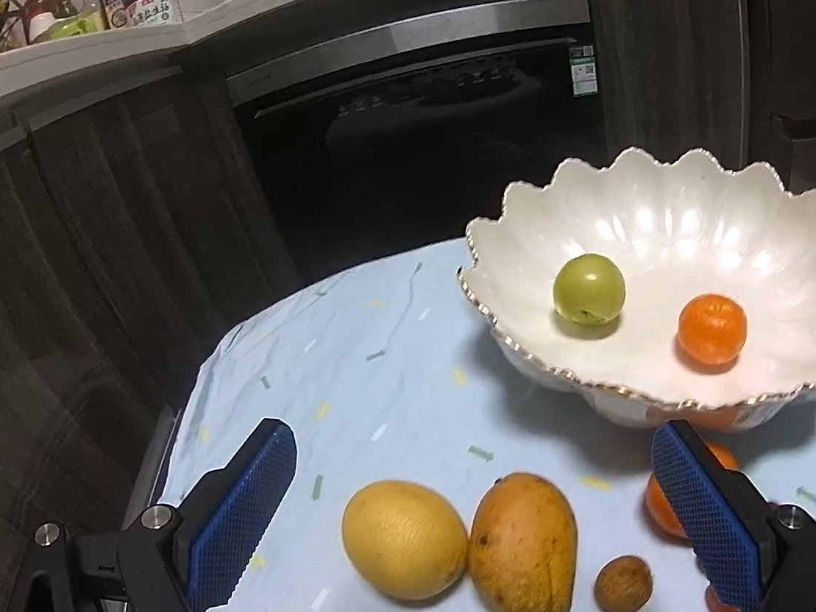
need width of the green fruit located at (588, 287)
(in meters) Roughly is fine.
0.05 meters
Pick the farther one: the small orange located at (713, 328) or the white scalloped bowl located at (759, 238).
the white scalloped bowl
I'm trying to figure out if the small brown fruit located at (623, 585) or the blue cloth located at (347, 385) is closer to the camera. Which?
the small brown fruit
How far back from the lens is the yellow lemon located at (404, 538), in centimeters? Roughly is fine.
16 centimeters
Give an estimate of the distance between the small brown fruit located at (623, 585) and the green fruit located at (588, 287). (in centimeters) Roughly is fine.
18 centimeters
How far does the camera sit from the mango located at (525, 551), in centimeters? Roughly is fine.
16 centimeters
